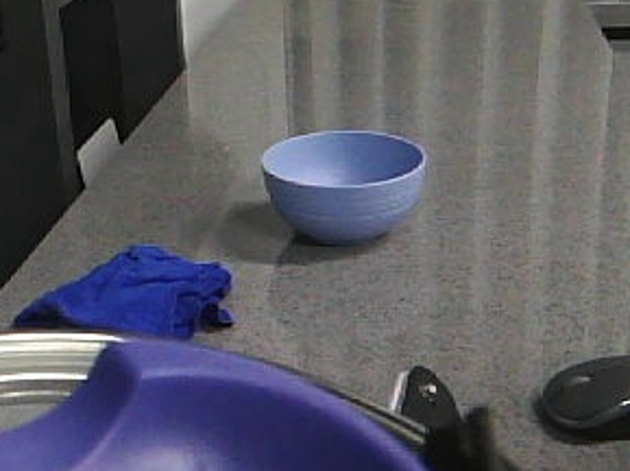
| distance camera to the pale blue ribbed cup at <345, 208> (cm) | 91.5 |
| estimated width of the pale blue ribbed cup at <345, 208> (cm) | 13.3 |
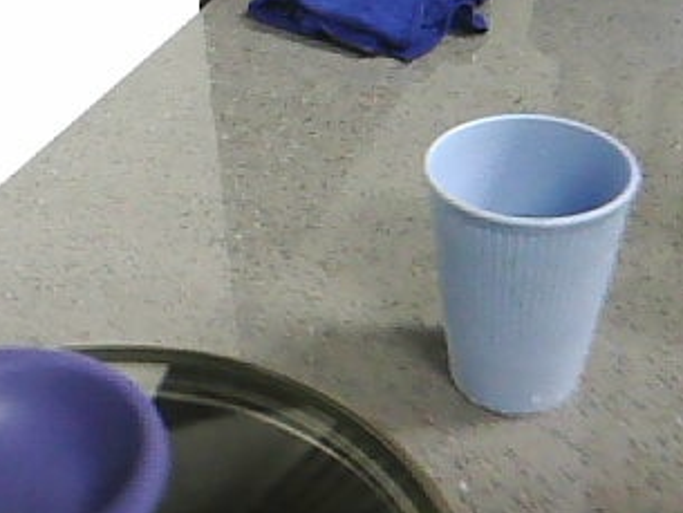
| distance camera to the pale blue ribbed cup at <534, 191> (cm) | 46.5 |
